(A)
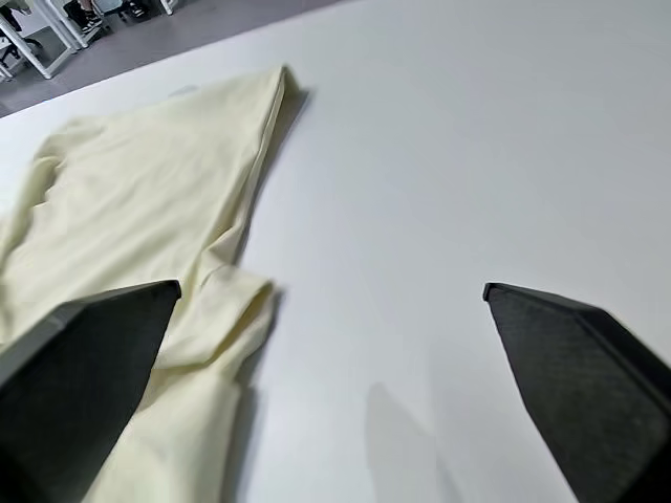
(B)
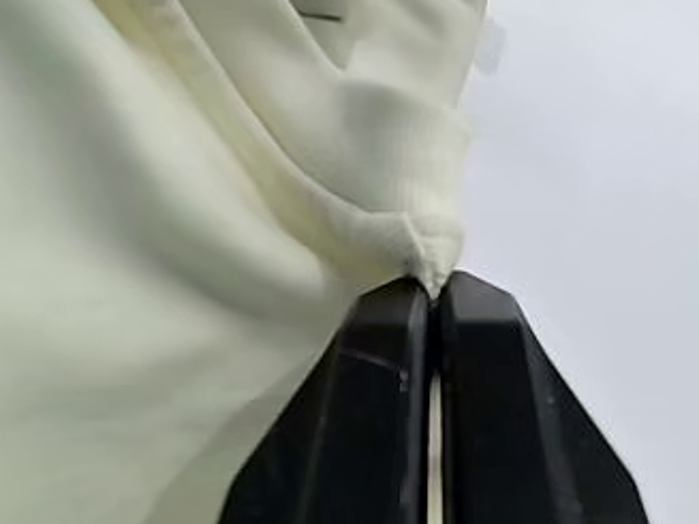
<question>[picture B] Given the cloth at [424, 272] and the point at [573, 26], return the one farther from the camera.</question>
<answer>the point at [573, 26]</answer>
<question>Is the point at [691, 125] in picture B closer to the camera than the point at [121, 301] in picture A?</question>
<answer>no</answer>
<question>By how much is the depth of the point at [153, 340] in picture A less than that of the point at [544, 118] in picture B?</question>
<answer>102 mm</answer>
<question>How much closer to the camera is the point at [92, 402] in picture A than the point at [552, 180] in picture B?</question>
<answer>125 mm</answer>
